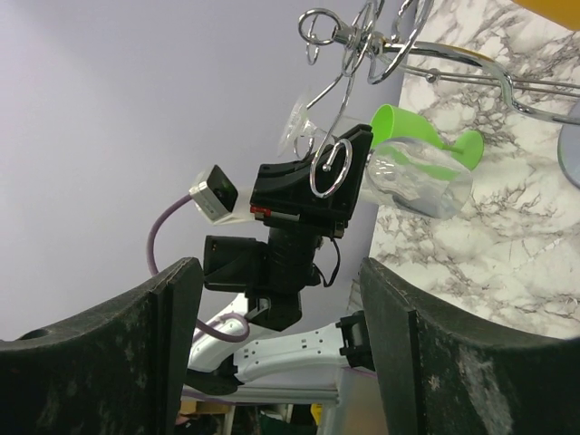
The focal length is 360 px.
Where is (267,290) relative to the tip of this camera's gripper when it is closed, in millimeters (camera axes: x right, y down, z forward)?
(-23, 62, 262)

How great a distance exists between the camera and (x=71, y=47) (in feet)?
2.324

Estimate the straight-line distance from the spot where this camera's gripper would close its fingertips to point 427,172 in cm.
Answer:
24.2

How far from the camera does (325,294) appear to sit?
0.910 metres

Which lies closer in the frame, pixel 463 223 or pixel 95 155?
pixel 463 223

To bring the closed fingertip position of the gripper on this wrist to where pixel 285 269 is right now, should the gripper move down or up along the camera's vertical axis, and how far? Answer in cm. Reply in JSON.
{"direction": "down", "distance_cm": 3.5}

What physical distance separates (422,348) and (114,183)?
2.621ft

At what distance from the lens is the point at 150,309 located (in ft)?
0.316

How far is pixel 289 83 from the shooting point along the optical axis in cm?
82.5

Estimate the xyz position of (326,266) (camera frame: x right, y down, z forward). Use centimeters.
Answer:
(8.5, 11.8, 89.7)

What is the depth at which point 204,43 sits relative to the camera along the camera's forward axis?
0.770 m

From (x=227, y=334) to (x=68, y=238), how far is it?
1.574ft

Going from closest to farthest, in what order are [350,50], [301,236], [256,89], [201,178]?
[350,50] → [201,178] → [301,236] → [256,89]

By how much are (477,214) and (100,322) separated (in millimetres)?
578

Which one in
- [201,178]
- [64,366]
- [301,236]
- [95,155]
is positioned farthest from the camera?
[95,155]

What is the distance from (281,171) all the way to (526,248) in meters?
0.347

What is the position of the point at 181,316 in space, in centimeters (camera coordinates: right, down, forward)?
(-3.8, 3.3, 12.0)

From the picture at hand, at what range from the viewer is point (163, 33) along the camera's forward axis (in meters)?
0.748

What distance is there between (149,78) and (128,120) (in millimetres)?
100

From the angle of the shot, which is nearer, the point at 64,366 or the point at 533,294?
the point at 64,366

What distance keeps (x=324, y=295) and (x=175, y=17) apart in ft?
2.384

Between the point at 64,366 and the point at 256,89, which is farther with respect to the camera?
the point at 256,89

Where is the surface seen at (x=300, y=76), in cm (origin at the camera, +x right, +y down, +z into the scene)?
(1.8, -33.6, 83.0)

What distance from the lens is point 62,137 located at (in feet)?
2.364

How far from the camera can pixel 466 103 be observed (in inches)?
24.19

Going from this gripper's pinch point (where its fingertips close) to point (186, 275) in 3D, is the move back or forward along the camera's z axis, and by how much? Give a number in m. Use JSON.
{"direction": "back", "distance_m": 0.023}

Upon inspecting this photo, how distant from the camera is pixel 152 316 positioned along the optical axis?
0.097 metres
